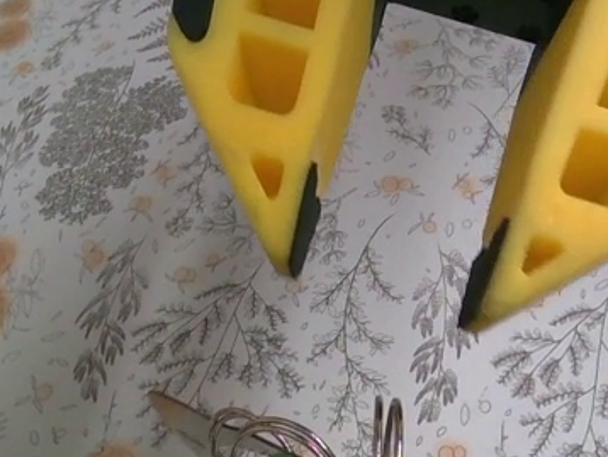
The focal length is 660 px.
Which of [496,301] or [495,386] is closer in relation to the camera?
[496,301]

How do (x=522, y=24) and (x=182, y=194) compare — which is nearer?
(x=522, y=24)

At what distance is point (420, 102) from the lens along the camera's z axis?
0.47m

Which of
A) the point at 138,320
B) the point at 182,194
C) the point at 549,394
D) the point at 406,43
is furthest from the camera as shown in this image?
the point at 406,43

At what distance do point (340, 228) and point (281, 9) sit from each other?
306 millimetres

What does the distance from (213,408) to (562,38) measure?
0.944 ft

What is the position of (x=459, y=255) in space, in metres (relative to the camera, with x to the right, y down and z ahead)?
(0.091, 0.016, 0.382)

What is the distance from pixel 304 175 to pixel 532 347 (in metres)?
0.28

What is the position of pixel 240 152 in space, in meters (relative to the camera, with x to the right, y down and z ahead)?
(-0.009, -0.011, 0.099)

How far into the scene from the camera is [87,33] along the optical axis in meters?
0.57

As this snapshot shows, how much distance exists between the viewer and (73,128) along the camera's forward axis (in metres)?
0.50

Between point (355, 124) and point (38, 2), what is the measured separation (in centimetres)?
33.3

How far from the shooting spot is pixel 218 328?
0.38 metres

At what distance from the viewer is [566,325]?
1.129 feet

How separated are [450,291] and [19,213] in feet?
0.95

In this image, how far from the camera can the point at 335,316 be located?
37.0 centimetres

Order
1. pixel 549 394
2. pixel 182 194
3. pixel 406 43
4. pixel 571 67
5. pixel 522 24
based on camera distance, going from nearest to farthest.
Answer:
pixel 571 67, pixel 522 24, pixel 549 394, pixel 182 194, pixel 406 43

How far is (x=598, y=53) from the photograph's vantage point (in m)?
0.09

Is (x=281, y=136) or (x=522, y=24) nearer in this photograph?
(x=281, y=136)

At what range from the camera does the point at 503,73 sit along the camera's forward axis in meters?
0.47

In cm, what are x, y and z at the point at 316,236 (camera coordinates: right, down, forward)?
(0.8, 0.5, 40.7)

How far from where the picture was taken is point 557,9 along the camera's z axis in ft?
0.41

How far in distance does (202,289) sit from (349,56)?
0.986 feet
